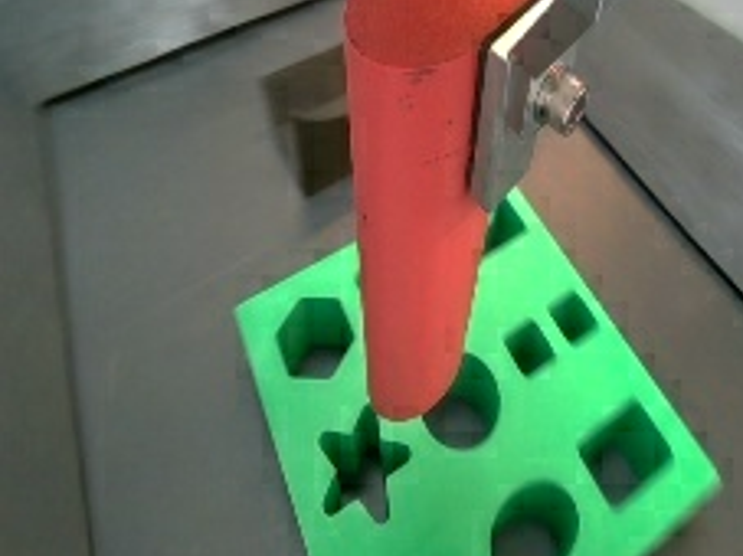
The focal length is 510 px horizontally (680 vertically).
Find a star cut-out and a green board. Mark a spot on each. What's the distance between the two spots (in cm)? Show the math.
Star cut-out: at (361, 462), depth ~ 34.7 cm
Green board: at (554, 462), depth ~ 30.7 cm
Offset across the image ~ 12.1 cm
Depth offset = 34.7 - 30.7 = 4.0 cm
Distance = sqrt(offset across the image**2 + depth offset**2) = sqrt(12.1**2 + 4.0**2) = 12.7 cm
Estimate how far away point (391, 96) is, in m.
0.13
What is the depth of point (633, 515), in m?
0.29
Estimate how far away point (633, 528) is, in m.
0.29
